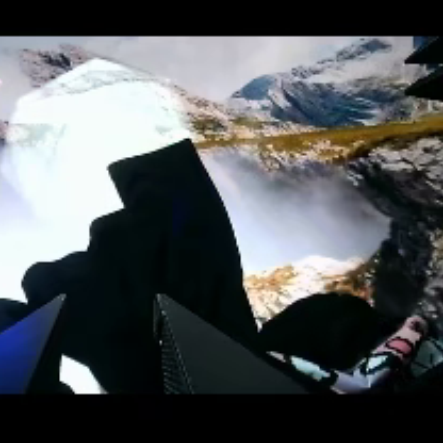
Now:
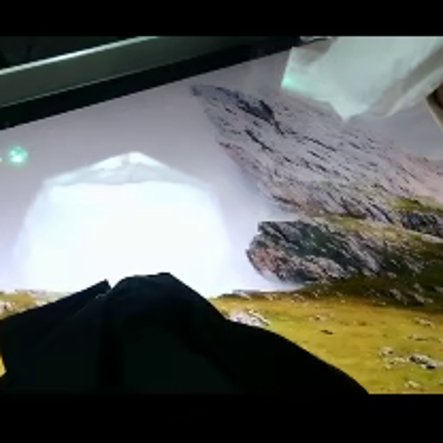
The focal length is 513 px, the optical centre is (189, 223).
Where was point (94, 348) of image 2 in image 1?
on the gripper
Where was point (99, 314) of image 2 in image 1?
on the gripper
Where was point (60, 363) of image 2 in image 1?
on the gripper
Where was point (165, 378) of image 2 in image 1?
on the gripper
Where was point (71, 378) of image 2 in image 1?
on the gripper
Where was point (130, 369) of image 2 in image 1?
on the gripper
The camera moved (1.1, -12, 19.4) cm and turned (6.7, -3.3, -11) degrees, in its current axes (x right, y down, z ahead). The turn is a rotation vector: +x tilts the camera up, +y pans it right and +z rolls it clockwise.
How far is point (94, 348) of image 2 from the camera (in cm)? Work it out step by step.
Same point in image 1: it moves with the camera, so can't triangulate
Depth ≈ 12.4 cm
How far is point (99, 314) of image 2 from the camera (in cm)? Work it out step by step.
Same point in image 1: it moves with the camera, so can't triangulate
Depth ≈ 14.2 cm
